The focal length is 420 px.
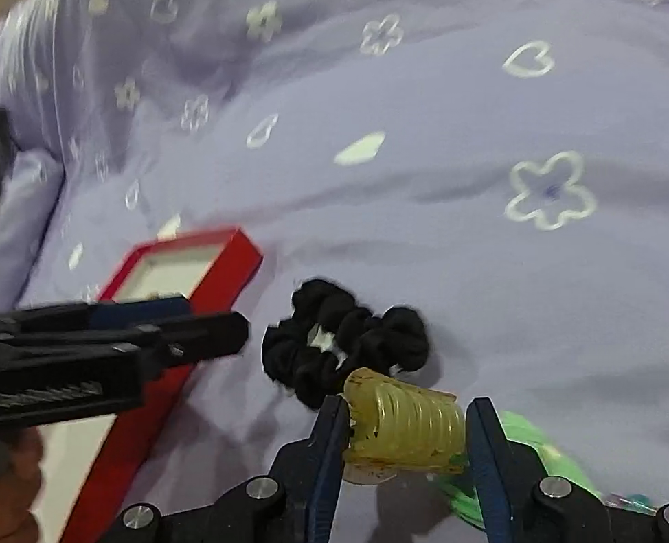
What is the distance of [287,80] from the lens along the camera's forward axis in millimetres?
408

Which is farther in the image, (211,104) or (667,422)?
(211,104)

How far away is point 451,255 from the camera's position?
0.193 metres

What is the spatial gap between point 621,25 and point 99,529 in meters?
0.484

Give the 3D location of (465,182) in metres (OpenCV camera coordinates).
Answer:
(0.068, -0.048, 0.214)

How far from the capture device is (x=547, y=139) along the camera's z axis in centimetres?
20.2

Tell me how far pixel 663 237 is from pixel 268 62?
1.346ft

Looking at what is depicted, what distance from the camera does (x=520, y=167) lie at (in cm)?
19.2

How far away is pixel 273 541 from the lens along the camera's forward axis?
0.064 m

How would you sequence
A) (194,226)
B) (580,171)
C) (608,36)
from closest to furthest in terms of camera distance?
(580,171)
(608,36)
(194,226)

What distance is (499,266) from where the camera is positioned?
0.175 m

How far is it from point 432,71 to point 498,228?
178 mm

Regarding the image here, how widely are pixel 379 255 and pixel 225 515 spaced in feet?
0.548

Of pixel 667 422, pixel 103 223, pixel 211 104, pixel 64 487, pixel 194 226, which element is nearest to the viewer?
pixel 667 422

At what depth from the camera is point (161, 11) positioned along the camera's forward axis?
42.0cm

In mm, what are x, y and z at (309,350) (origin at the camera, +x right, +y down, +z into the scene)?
(-12, 35, 186)

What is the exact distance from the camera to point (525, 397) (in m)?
0.133

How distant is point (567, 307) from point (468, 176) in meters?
0.096

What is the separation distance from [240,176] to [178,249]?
0.085 metres

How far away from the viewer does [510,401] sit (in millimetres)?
135

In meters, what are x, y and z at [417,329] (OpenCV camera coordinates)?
(0.032, 0.022, 0.159)

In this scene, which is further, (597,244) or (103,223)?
(103,223)

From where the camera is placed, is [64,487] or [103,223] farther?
[103,223]
